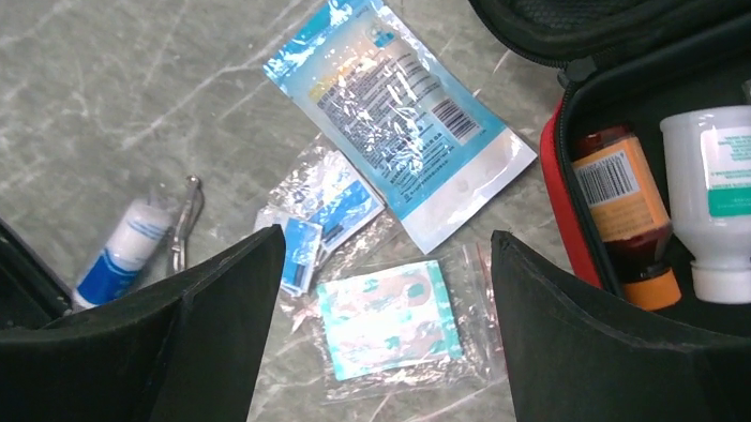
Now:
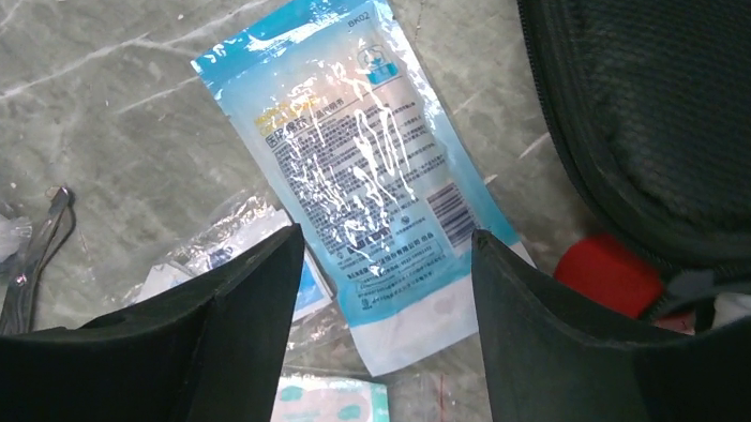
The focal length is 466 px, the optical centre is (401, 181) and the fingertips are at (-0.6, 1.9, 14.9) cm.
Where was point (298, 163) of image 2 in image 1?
[341, 113]
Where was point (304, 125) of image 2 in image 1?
[341, 87]
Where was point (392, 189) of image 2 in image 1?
[407, 111]
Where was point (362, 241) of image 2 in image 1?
[393, 153]
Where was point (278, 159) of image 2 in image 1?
[327, 114]
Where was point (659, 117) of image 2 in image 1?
out of view
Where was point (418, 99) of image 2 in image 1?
[412, 51]
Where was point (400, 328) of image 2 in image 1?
[434, 208]
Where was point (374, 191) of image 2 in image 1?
[395, 115]
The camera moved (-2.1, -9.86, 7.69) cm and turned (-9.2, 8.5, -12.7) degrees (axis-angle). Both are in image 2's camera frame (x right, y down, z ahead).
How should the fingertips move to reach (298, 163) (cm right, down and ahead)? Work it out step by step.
Match in image 1: (341, 113)
Lens distortion: small
Corrected for the turn = (341, 113) rotated by (9.2, -8.5, 12.7) degrees = (292, 11)
Parallax in y = 11 − 163 = -152 px
Pixels from centre = 11 − 181 = -170 px
Depth = (focal length × move down − pixels from centre × move ahead) / parallax = (466 × (-9.86) − (-170) × 7.69) / (-152) = (-4594.76 − (-1307.3)) / (-152) = -3287.46 / (-152) = 21.6 cm
Right of the camera = (x − centre x) × depth / focal length = (298 − 401) × 21.6 / 466 = -4.8 cm
Down from the camera = (y − centre y) × depth / focal length = (163 − 181) × 21.6 / 466 = -0.8 cm
From the fingertips = (right, down, depth) − fingertips = (-4.8, -0.8, 21.6) − (-0.6, 1.9, 14.9) = (-4.2, -2.7, 6.7) cm
Would the fingertips close on that exact spot? no
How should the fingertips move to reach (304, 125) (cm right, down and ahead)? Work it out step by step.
Match in image 1: (341, 87)
Lens distortion: small
Corrected for the turn = (341, 87) rotated by (9.2, -8.5, 12.7) degrees = (297, -18)
Parallax in y = -18 − 125 = -143 px
Pixels from centre = -18 − 181 = -199 px
Depth = (focal length × move down − pixels from centre × move ahead) / parallax = (466 × (-9.86) − (-199) × 7.69) / (-143) = (-4594.76 − (-1530.31)) / (-143) = -3064.45 / (-143) = 21.4 cm
Right of the camera = (x − centre x) × depth / focal length = (304 − 401) × 21.4 / 466 = -4.5 cm
Down from the camera = (y − centre y) × depth / focal length = (125 − 181) × 21.4 / 466 = -2.6 cm
From the fingertips = (right, down, depth) − fingertips = (-4.5, -2.6, 21.4) − (-0.6, 1.9, 14.9) = (-3.9, -4.5, 6.5) cm
Would the fingertips close on that exact spot? no
